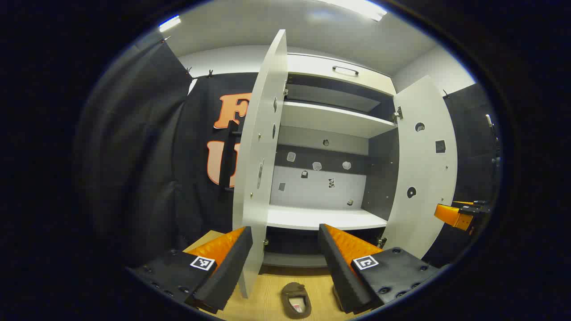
- For this image, determine the depth of the surface at (236, 97). I need it in millimeters. Answer in JSON.
- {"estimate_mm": 874}
- What's the distance to the surface at (248, 97) from the camera position in millimeters? Answer in JSON.
- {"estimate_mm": 875}
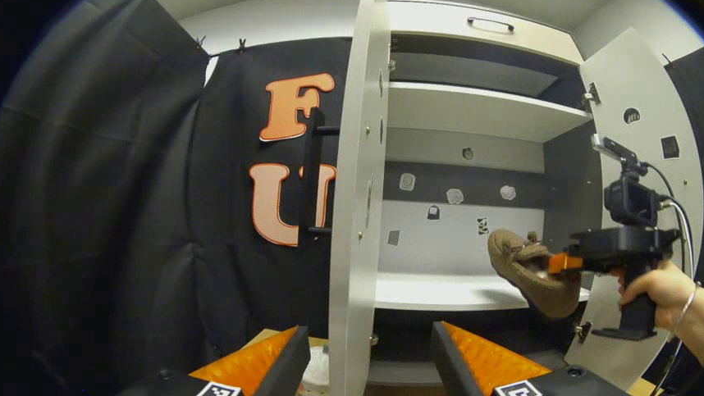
- For this image, determine the depth of the surface at (246, 376). I need it in millimeters. Answer in JSON.
- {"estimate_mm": 82}
- What's the distance to the surface at (346, 293) from the camera position in millimeters? Answer in JSON.
- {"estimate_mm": 210}
